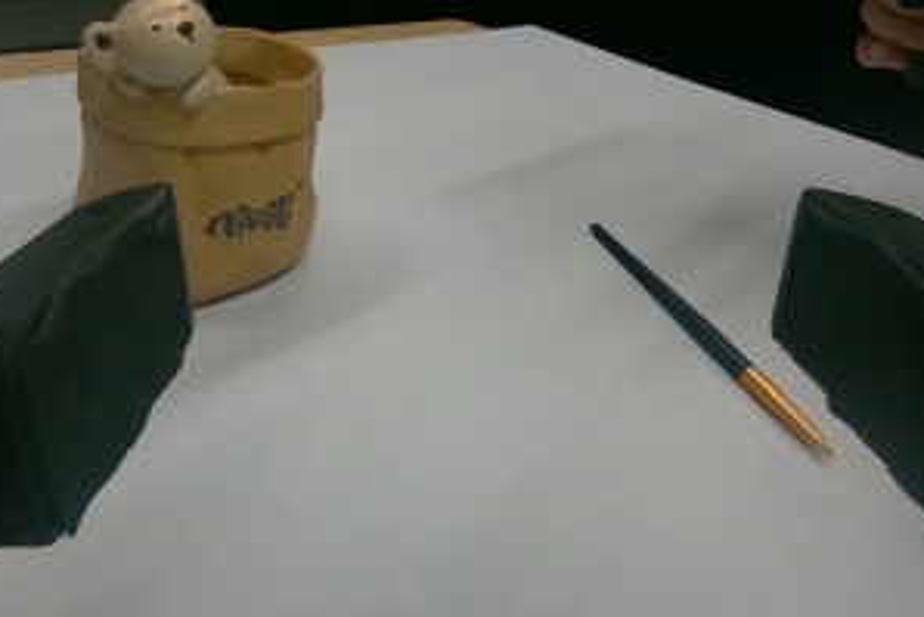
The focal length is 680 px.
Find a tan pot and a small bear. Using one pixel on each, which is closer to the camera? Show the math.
Tan pot: at (231, 150), depth ≈ 20.9 cm
Small bear: at (156, 44), depth ≈ 17.7 cm
Depths: 17.7 < 20.9
Closer: small bear
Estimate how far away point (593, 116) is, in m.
0.50
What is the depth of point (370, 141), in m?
0.39
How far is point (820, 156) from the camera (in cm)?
50.1
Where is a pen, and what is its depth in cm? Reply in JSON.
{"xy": [708, 336], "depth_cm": 26.4}
